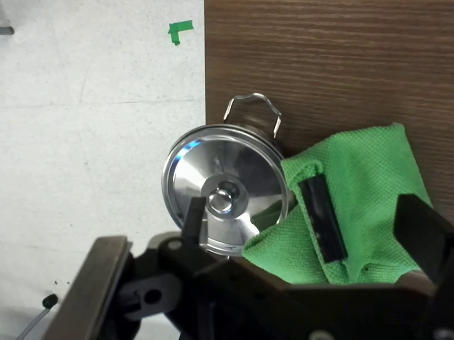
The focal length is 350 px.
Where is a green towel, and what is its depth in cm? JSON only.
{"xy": [374, 175], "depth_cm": 20.9}
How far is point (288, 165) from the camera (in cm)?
21.8
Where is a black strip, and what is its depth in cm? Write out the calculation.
Position in the image: (323, 219)
Opposite edges: (310, 177), (336, 260)
Size in pixels = √((336 - 310)² + (260 - 177)²) = 87 px
Real size ≈ 5.5 cm
Distance = focal length · real size / size in pixels = 350 · 5.5 / 87 = 22.1 cm
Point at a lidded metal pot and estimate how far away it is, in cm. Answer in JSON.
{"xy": [230, 182], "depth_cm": 26.3}
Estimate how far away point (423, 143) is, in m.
0.239
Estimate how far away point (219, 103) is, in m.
0.274
